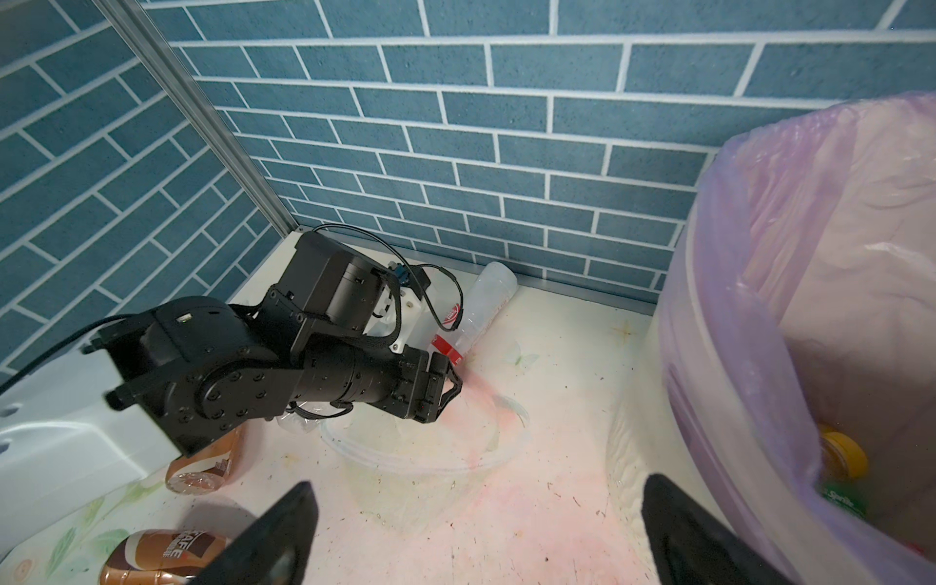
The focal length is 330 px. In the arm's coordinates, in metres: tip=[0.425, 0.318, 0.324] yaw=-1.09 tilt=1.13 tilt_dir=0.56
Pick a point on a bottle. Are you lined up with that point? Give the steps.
Bottle: at (482, 308)
Where the gripper would land, going straight down: (520, 553)
Error right in the picture ~ -0.031 m
Error up in the picture ~ 0.262 m
Picture right, in the arm's axes = (cos(yaw), sin(yaw)) = (cos(-1.09), sin(-1.09)) = (0.462, -0.887)
Picture up, in the arm's axes = (-sin(yaw), cos(yaw)) = (0.887, 0.462)
Move = error right * picture right + error up * picture up = -0.031 * (0.462, -0.887) + 0.262 * (0.887, 0.462) = (0.218, 0.149) m
New position = tip + move = (0.425, 0.318) + (0.218, 0.149) = (0.643, 0.467) m
Length of the move = sqrt(0.218**2 + 0.149**2) = 0.264 m
Lined up (within 0.02 m)? 0.264 >= 0.02, so no
